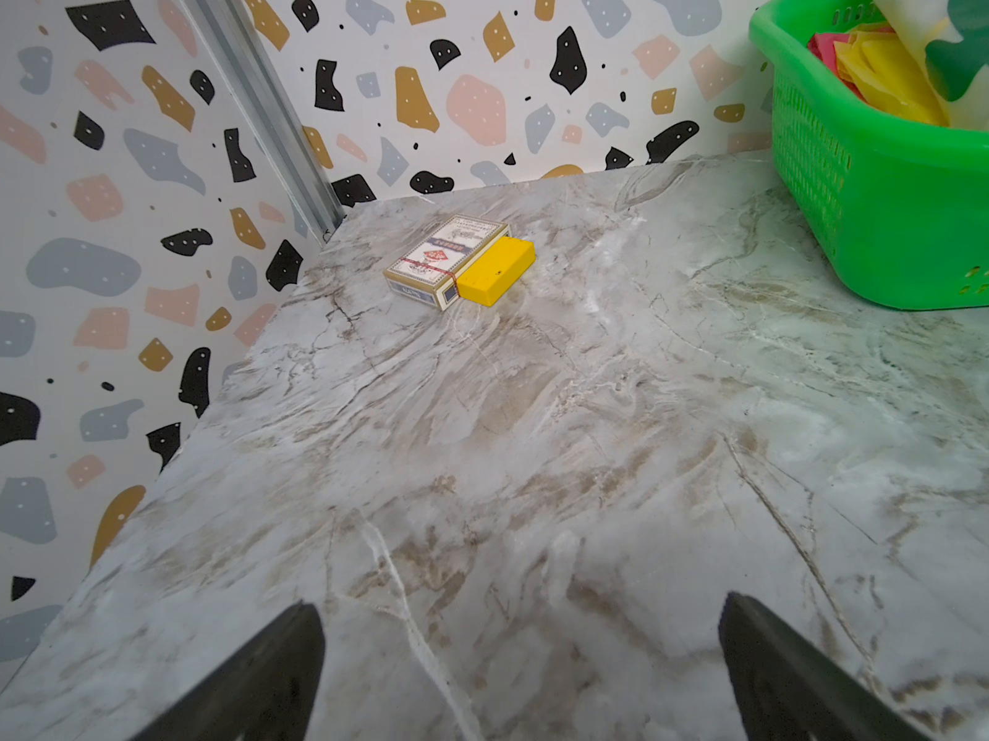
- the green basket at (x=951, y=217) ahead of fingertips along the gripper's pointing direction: 12.5 cm.
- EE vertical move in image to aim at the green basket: Up.
